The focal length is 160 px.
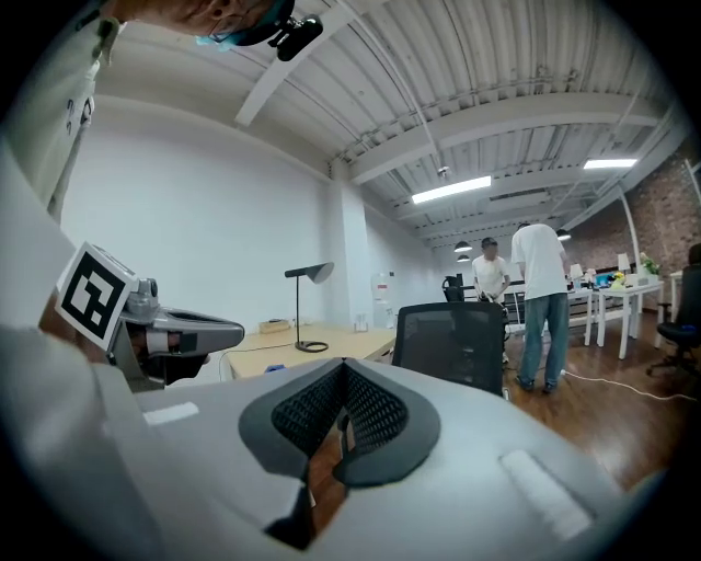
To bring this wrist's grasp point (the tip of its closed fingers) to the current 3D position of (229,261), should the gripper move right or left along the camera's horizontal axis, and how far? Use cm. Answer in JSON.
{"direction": "left", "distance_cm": 93.2}

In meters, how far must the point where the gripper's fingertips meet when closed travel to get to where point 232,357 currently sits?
0.90

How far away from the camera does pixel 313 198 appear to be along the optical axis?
1935 millimetres

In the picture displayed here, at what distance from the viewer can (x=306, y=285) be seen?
1735mm

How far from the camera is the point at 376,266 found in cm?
289.5

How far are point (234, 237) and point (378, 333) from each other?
1.36 metres

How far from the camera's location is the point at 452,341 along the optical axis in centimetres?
61.7

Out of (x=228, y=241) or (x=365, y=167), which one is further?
(x=365, y=167)

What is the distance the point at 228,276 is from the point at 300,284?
710 mm

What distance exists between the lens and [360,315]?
1.23m

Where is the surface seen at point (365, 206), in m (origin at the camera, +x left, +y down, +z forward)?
(-0.318, -1.229, 2.772)

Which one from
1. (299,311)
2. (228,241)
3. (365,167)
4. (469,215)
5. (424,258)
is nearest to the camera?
(228,241)

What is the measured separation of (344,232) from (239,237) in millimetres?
1145

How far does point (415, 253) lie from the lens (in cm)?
480.5

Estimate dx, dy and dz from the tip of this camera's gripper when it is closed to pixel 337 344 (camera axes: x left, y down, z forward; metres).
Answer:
(0.048, 0.348, 0.822)

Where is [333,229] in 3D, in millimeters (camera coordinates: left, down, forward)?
(172, -588, 2028)

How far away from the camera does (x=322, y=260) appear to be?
196.1cm

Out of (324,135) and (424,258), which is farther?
(424,258)

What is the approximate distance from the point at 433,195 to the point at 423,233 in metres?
2.83

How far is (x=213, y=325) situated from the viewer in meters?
0.14

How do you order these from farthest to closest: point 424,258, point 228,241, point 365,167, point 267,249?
point 424,258 → point 365,167 → point 267,249 → point 228,241

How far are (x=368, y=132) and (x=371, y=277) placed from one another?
2076 millimetres

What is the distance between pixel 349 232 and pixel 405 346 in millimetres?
1576

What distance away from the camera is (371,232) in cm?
290.2

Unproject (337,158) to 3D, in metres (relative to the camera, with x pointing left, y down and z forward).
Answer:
(0.131, -1.667, 2.046)

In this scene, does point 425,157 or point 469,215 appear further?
point 469,215

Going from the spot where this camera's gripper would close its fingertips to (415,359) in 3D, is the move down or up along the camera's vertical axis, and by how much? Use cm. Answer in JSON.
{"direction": "down", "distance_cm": 33.4}
